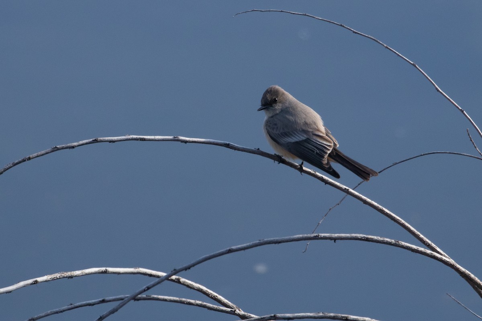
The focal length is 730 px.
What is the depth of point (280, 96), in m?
0.913
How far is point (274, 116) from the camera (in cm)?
90.0
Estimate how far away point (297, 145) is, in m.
0.841
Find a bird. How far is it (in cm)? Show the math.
Location: (304, 134)
Opposite edges: (262, 100), (366, 180)
Size in pixels = √((366 - 262)² + (180 - 100)²) = 131 px
Actual size ≈ 15.5 cm
Distance from the camera = focal length · actual size / size in pixels = 730 · 15.5 / 131 = 86.4 cm
